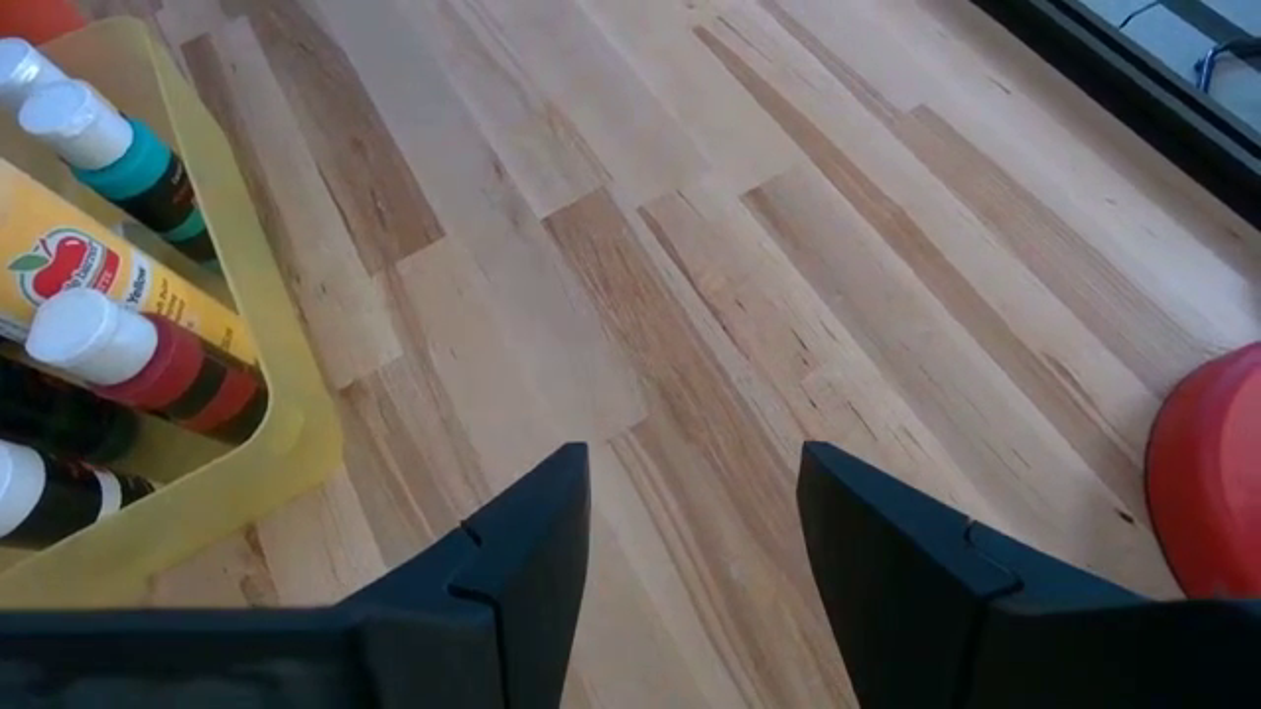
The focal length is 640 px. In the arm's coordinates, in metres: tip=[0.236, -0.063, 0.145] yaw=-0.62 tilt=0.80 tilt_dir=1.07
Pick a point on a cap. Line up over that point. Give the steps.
Cap: pixel (93, 337)
Going straight down, the gripper lands at: (721, 567)
Gap right in the image ~ -0.193 m
Gap up in the image ~ 0.059 m
Image right, in the arm's axes = (cos(yaw), sin(yaw)) = (cos(-0.62), sin(-0.62)) = (0.814, -0.581)
Image up, in the arm's axes = (-sin(yaw), cos(yaw)) = (0.581, 0.814)
Move = gap right * image right + gap up * image up = -0.193 * (0.814, -0.581) + 0.059 * (0.581, 0.814) = (-0.123, 0.160) m
New position = tip + move = (0.236, -0.063) + (-0.123, 0.160) = (0.113, 0.097) m
Distance to move = sqrt((-0.123)**2 + 0.160**2) = 0.202 m
Lined up to begin with (within 0.02 m)? 0.202 >= 0.02, so no
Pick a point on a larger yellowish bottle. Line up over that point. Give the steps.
Larger yellowish bottle: pixel (64, 255)
Going straight down, the gripper lands at: (721, 567)
Gap right in the image ~ -0.208 m
Gap up in the image ~ 0.087 m
Image right, in the arm's axes = (cos(yaw), sin(yaw)) = (cos(-0.62), sin(-0.62)) = (0.814, -0.581)
Image up, in the arm's axes = (-sin(yaw), cos(yaw)) = (0.581, 0.814)
Move = gap right * image right + gap up * image up = -0.208 * (0.814, -0.581) + 0.087 * (0.581, 0.814) = (-0.119, 0.192) m
New position = tip + move = (0.236, -0.063) + (-0.119, 0.192) = (0.117, 0.129) m
Distance to move = sqrt((-0.119)**2 + 0.192**2) = 0.226 m
Lined up to begin with (within 0.02 m)? 0.226 >= 0.02, so no
